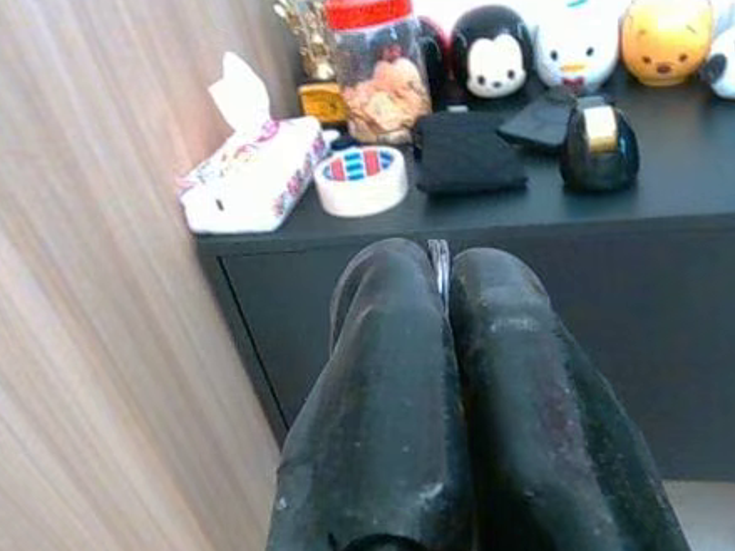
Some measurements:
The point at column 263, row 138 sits 67 cm from the camera.
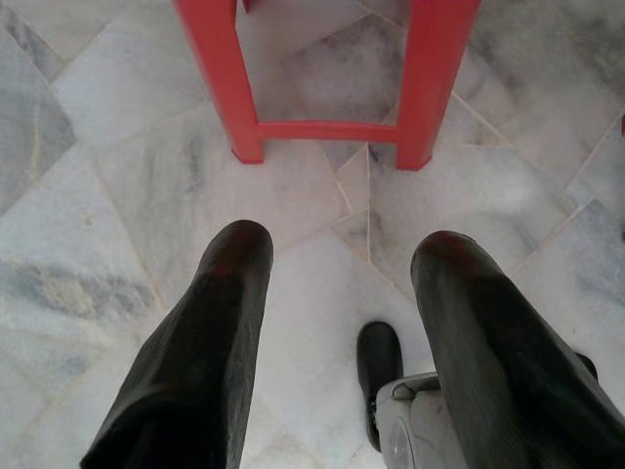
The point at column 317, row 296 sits 64 cm from the camera.
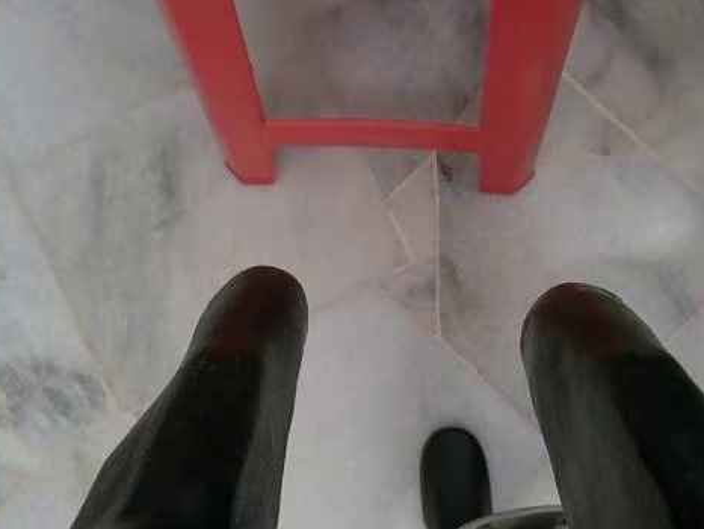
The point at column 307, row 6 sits 72 cm from the camera.
